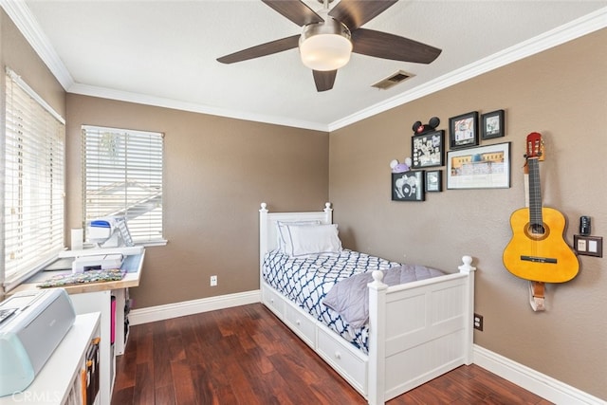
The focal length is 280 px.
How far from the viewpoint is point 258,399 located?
1.90 meters

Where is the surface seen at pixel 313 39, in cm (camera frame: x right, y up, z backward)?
(4, 74, -128)

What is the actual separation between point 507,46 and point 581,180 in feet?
3.43

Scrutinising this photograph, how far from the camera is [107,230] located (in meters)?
2.47

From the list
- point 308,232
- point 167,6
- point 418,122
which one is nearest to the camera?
point 167,6

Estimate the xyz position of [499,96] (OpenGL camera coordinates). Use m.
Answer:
(1.50, 0.81, -2.17)

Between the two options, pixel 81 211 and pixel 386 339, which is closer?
pixel 386 339

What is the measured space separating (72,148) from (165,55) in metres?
1.42

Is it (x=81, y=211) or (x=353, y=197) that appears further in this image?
(x=353, y=197)

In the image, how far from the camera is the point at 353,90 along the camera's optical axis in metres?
2.82

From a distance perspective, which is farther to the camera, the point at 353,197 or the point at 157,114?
the point at 353,197

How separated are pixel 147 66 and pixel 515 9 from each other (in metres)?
2.62

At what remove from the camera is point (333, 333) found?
219 cm

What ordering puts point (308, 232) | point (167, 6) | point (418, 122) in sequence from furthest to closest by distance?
point (308, 232), point (418, 122), point (167, 6)

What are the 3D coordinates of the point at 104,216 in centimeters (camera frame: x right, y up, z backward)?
(-201, -14, -287)

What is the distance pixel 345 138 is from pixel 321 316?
7.93 feet

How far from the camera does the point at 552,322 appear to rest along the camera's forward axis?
6.21ft

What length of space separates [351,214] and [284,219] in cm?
89

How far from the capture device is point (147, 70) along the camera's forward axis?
2422 millimetres

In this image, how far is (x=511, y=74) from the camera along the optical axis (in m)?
2.09

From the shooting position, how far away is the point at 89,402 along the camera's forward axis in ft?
4.43

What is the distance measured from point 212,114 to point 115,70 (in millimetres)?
1084

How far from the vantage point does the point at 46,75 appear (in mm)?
2186
